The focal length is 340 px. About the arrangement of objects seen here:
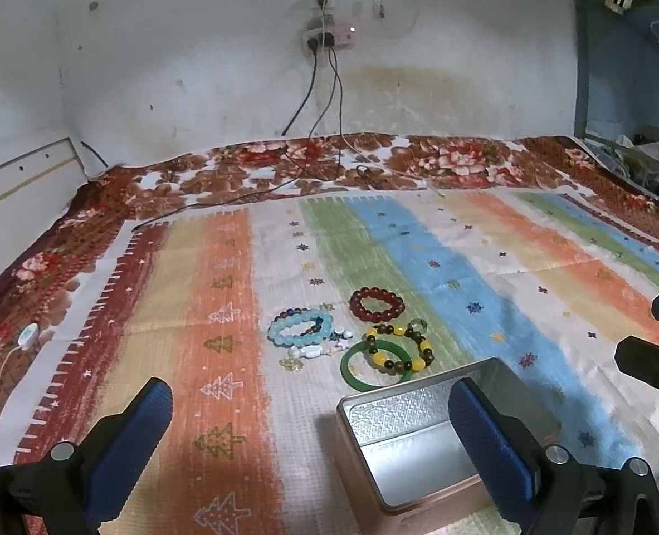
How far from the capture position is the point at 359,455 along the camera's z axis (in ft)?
0.591

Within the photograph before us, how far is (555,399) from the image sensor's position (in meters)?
0.270

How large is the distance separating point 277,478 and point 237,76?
1157 mm

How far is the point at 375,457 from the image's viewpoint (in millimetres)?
244

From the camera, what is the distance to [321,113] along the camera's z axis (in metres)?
1.114

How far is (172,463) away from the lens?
22.3cm

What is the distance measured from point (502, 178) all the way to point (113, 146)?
1.369 metres

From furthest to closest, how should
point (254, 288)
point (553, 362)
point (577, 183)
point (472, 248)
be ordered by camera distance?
point (577, 183) → point (472, 248) → point (254, 288) → point (553, 362)

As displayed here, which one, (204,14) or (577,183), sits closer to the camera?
(204,14)

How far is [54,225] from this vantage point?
28.55 inches

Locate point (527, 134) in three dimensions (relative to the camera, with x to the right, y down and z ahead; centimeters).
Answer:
(86.3, -58.6, 122.6)

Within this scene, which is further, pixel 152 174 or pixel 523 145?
pixel 523 145

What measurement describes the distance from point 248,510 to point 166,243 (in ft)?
1.834

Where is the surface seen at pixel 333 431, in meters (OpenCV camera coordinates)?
(0.005, 0.140, 0.269)

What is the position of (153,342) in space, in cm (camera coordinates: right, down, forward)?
(-21.4, 9.0, 37.0)

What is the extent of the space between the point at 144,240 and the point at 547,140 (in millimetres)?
1441

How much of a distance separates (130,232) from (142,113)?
607 mm

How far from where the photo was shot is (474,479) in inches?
6.10

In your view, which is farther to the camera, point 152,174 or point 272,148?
point 272,148

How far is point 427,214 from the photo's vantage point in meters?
0.723

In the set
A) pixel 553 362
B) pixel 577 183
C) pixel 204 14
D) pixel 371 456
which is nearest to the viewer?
pixel 371 456

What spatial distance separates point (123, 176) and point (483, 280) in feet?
3.478

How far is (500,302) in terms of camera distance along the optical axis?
43.4 cm
